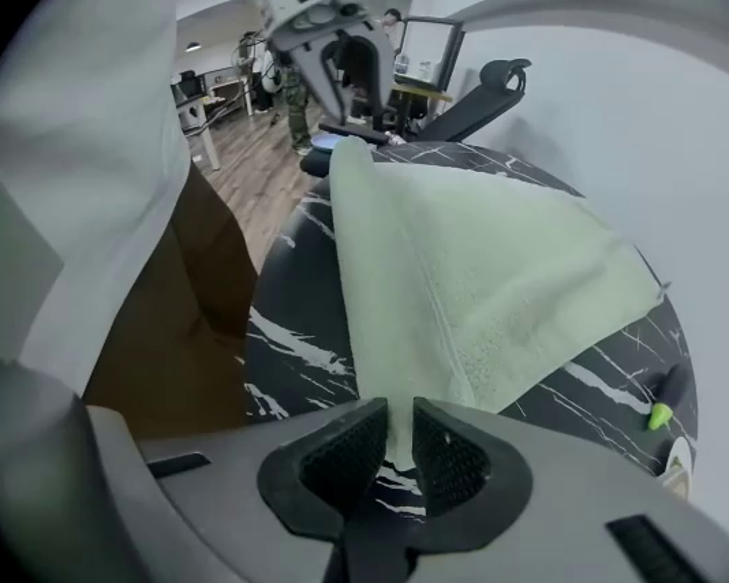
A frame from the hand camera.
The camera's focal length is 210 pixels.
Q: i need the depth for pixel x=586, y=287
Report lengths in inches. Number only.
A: 6.3
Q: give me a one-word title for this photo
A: laundry
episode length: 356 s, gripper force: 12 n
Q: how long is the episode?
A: the episode is 356 s long.
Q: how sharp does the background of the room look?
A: a bit soft and blurry
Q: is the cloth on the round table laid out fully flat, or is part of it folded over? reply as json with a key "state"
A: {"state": "partly folded over"}
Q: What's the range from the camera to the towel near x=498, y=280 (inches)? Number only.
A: 6.2
